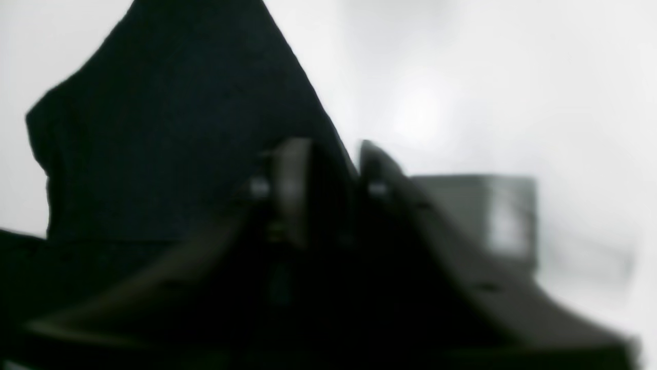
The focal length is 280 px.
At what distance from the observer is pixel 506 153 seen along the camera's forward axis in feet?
0.302

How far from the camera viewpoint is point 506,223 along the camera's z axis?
0.306ft

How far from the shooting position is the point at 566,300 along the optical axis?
0.089 m

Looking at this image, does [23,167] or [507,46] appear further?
[23,167]

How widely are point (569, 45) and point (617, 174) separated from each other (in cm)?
4.1

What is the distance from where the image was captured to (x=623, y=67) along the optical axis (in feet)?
0.265

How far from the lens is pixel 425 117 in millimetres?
100

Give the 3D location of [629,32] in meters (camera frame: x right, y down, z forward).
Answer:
(0.087, -0.045, 0.080)

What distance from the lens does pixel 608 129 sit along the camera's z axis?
0.271 ft

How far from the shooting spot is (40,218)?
0.569ft

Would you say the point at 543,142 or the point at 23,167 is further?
the point at 23,167

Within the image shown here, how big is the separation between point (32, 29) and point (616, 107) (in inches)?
11.68

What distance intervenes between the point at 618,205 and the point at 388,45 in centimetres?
8.9

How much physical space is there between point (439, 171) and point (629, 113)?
0.055m

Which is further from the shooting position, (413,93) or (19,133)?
(19,133)

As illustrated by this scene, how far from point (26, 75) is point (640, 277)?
32.1cm

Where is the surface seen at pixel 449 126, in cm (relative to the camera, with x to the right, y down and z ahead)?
(4.1, -2.0, 9.7)

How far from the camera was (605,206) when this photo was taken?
8.4 centimetres

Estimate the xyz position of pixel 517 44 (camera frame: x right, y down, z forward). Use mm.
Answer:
(60, -45, 89)

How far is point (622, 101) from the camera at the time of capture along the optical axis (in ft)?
0.266

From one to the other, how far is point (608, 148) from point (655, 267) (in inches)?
1.48
